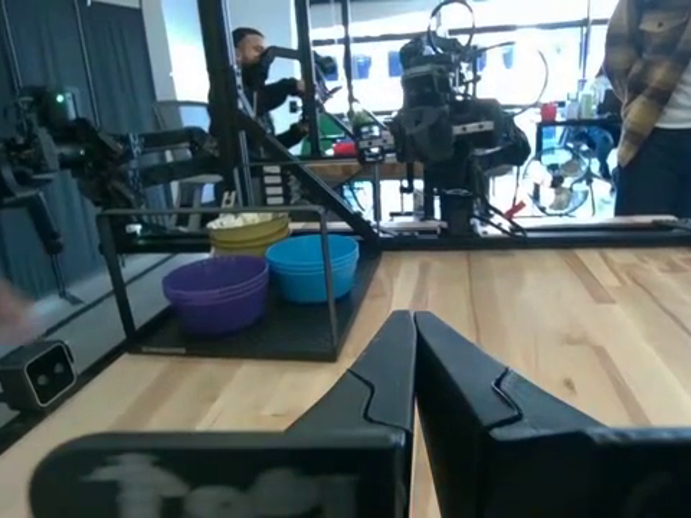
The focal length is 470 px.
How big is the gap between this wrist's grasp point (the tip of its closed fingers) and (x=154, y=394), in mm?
396

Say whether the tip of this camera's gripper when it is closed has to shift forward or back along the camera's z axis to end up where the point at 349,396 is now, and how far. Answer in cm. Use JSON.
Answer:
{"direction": "back", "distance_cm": 4.1}

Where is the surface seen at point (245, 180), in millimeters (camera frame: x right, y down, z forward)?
(-162, -128, 777)

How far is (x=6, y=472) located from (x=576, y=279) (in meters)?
0.617

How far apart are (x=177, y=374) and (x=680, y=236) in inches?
28.39

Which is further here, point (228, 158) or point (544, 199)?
point (544, 199)

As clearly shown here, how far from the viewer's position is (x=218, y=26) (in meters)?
0.705

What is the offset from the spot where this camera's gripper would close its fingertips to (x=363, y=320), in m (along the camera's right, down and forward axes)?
(0.004, 0.053, 0.435)

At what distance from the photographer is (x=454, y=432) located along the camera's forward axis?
7.4cm

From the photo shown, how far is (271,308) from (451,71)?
397mm

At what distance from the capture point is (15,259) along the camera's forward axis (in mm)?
2841

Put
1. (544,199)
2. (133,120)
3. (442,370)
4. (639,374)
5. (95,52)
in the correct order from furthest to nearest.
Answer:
(544,199) → (133,120) → (95,52) → (639,374) → (442,370)

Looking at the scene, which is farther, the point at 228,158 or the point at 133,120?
the point at 133,120

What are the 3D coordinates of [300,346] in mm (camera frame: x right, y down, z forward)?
(-46, 91, 496)

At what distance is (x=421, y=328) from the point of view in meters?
0.094

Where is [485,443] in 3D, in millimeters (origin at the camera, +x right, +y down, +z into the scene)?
(19, 24, 60)

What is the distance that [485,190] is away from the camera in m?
0.730

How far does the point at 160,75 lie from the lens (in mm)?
3720

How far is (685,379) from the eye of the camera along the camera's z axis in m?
0.380

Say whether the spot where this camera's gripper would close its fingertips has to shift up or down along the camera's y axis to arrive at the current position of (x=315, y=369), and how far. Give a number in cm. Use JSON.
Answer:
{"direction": "down", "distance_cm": 8.8}

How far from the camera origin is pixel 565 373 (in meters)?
0.407

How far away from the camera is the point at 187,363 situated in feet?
1.597

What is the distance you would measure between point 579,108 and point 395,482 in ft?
15.673

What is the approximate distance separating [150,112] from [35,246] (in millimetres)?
1339

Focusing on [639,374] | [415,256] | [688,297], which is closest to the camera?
[639,374]

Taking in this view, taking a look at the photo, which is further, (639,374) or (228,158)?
(228,158)

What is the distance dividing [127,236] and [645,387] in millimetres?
836
